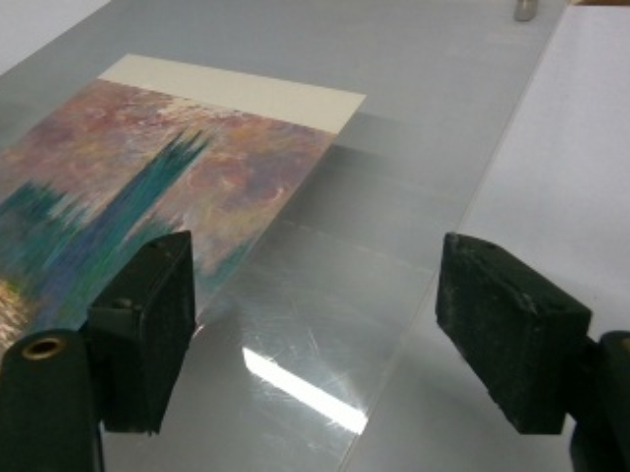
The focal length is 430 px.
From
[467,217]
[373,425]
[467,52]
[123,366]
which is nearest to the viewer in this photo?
[123,366]

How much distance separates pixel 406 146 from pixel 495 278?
10.4 centimetres

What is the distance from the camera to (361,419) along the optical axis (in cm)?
12.8

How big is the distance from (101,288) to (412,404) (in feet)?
0.308

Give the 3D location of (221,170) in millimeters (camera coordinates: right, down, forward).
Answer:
(-31, -22, 139)

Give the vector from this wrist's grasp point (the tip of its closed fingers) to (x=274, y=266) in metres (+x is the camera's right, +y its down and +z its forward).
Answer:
(-0.015, 0.005, 0.047)

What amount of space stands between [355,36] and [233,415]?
180 mm

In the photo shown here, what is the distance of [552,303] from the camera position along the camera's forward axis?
0.068m

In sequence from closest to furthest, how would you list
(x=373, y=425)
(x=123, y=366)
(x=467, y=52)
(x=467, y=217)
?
1. (x=123, y=366)
2. (x=373, y=425)
3. (x=467, y=217)
4. (x=467, y=52)

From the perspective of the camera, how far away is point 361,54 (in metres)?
0.205

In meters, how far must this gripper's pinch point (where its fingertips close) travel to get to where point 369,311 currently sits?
0.040

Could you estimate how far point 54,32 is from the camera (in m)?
0.300

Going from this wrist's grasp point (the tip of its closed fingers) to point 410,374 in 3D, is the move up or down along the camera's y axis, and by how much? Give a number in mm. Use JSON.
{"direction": "down", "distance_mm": 35}

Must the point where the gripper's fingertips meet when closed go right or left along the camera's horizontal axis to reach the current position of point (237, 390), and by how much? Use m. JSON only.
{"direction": "left", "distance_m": 0.026}

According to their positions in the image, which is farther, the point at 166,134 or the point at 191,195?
the point at 166,134

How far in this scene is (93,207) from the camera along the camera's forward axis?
0.451 ft

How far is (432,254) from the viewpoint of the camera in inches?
5.83

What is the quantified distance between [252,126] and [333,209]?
0.143 feet

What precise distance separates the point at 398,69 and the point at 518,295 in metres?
0.149

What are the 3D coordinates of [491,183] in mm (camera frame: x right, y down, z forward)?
(62, -18, 155)

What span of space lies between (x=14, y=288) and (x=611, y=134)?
19.9cm

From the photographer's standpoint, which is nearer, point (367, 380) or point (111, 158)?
point (367, 380)

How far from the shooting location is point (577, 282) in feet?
0.437

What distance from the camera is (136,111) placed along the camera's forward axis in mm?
171

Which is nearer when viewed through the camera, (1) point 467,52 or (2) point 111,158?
(2) point 111,158

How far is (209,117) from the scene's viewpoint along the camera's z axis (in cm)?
16.0

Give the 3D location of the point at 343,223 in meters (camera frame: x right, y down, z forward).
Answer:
(0.010, -0.005, 0.162)
